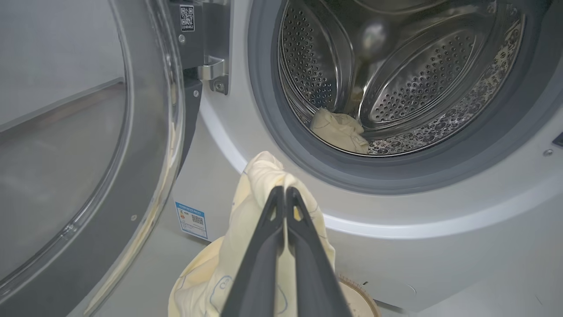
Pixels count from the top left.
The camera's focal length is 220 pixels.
**Let me know the depth of the door hinge located at (211, 70). In cm, please.**
Approximately 23.0 cm

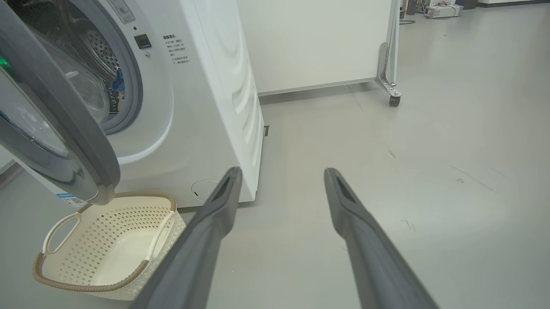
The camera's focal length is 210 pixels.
**Let me know the depth of the white panel located at (310, 42). In cm, please.**
Approximately 92.5 cm

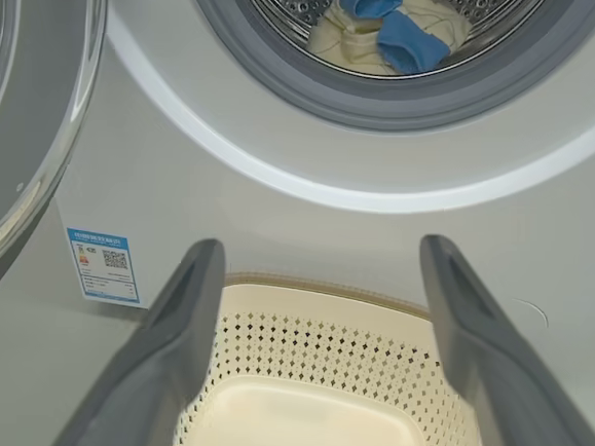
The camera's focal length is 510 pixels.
**Let me know the depth of the clothes located at (386, 25). In cm, please.**
Approximately 46.7 cm

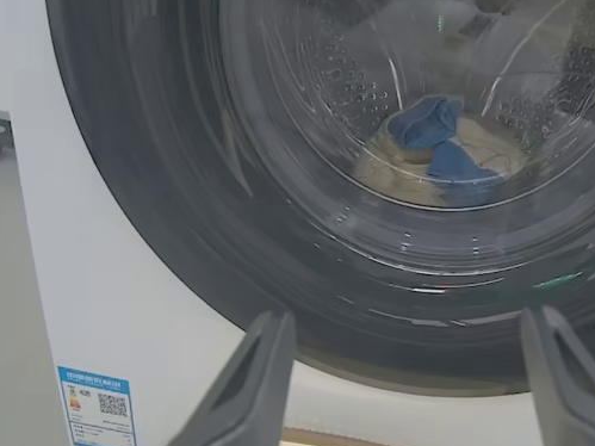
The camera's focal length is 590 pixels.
**Let me know the depth of point (230, 235). In cm, please.**
Approximately 40.3 cm

